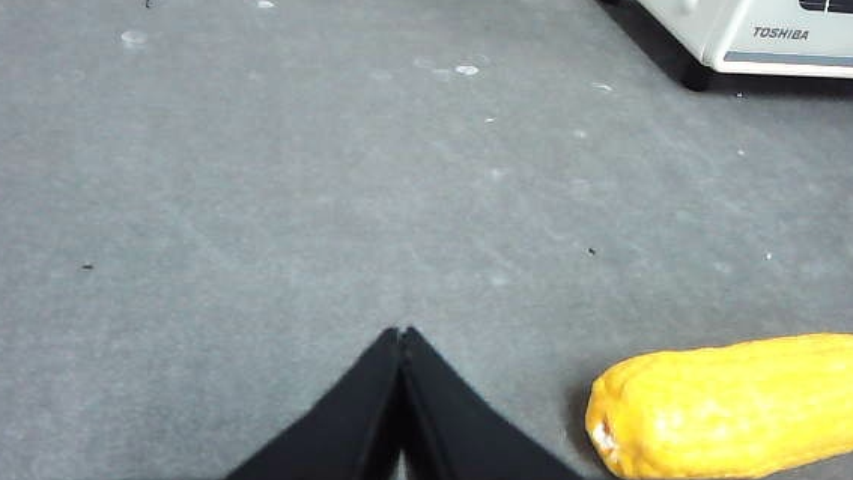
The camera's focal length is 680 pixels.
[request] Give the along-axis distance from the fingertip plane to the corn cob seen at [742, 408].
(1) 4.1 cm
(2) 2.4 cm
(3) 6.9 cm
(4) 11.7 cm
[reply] 3
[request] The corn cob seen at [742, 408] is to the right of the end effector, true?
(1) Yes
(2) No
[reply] 1
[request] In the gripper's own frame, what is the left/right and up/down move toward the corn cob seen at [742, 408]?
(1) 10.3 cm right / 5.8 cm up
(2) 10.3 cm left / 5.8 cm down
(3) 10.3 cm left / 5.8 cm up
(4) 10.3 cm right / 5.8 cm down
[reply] 4
